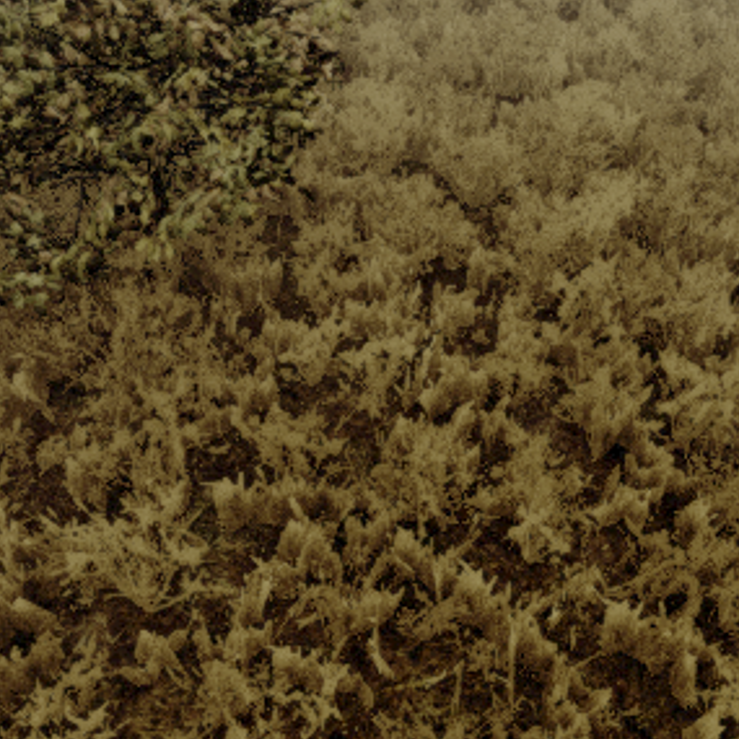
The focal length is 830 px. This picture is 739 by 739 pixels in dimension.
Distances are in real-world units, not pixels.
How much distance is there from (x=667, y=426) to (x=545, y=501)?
3.95ft

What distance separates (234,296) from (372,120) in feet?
5.67

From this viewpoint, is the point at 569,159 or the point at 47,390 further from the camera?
the point at 569,159

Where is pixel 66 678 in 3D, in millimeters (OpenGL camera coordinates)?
(-1106, -1140, -3417)

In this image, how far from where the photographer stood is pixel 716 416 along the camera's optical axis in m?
4.43

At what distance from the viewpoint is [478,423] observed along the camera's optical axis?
4.63 metres

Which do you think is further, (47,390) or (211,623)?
(47,390)

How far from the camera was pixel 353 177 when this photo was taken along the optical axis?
577 centimetres

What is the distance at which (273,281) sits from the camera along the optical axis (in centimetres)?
524

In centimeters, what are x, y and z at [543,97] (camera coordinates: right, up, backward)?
(156, 243, -704)

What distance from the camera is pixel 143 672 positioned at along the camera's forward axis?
12.1 feet

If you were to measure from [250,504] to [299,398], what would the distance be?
83 cm

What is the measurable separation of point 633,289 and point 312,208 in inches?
93.4

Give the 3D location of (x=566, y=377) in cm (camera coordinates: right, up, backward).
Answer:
(113, -3, -460)

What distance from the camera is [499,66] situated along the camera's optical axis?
706 cm

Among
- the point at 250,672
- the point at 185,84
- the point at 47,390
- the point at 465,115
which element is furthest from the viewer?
the point at 465,115

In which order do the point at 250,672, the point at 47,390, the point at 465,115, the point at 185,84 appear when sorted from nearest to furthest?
the point at 185,84 → the point at 250,672 → the point at 47,390 → the point at 465,115

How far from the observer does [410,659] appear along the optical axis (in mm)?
3837

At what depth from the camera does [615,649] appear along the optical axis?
384cm

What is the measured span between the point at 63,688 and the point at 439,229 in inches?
129

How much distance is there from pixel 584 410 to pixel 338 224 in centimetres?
192

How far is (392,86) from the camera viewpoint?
21.7 feet

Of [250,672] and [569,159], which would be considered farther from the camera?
[569,159]
